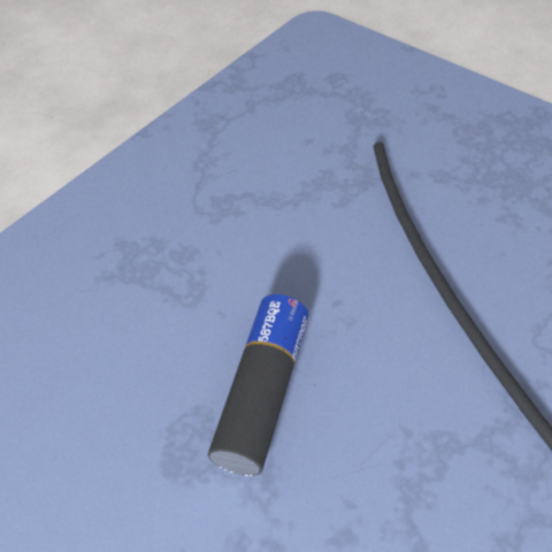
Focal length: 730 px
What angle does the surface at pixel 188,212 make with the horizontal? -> 0 deg
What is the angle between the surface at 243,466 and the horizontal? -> 90 deg
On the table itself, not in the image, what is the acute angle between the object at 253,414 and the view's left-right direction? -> 74 deg
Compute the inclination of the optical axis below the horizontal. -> 52 deg
